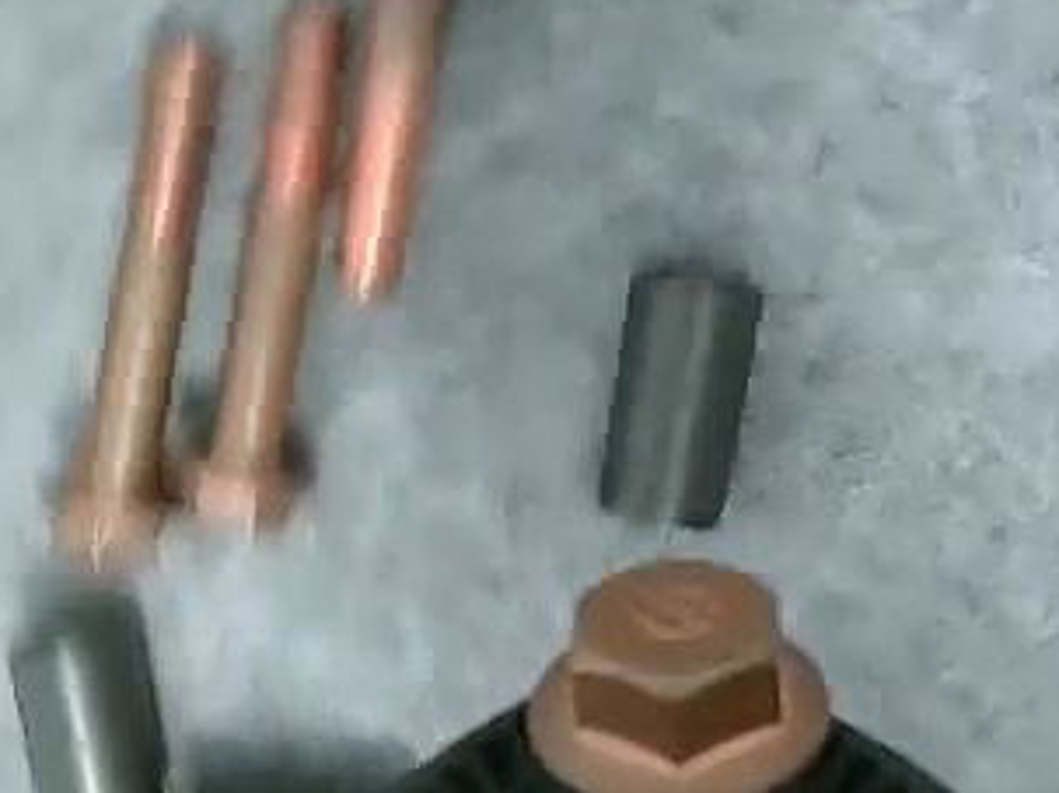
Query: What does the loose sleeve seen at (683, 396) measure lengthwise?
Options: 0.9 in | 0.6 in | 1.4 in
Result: 1.4 in
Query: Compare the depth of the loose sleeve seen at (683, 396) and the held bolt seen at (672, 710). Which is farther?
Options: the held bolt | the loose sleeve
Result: the loose sleeve
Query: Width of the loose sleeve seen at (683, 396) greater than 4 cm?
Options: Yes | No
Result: No
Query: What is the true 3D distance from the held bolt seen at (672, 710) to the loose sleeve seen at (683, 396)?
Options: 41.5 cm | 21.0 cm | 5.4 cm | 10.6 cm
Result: 10.6 cm
